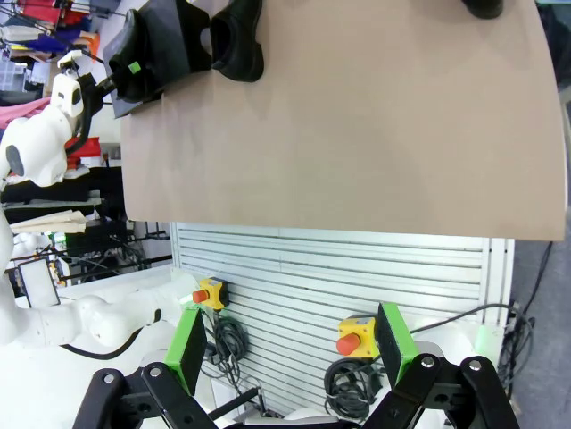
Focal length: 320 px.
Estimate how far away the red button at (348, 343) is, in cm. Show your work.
Real size ≈ 5.0 cm
Edge pixels: (337, 350), (360, 338)
Size in the image = sqrt((360 - 337)^2 + (350 - 338)^2) = 26 px
Distance from the camera = focal length * real size / size in the image = 320 * 5.0 / 26 = 61.5 cm
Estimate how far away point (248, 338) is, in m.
0.937
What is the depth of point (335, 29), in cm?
47.5
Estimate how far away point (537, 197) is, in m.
0.327
